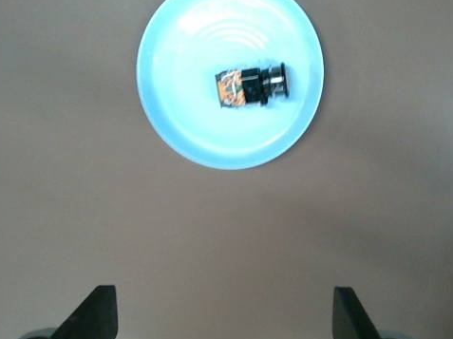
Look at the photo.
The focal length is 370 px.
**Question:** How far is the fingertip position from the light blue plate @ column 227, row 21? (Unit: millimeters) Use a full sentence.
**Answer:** From the end effector fingertips to the light blue plate @ column 227, row 21 it is 282 mm.

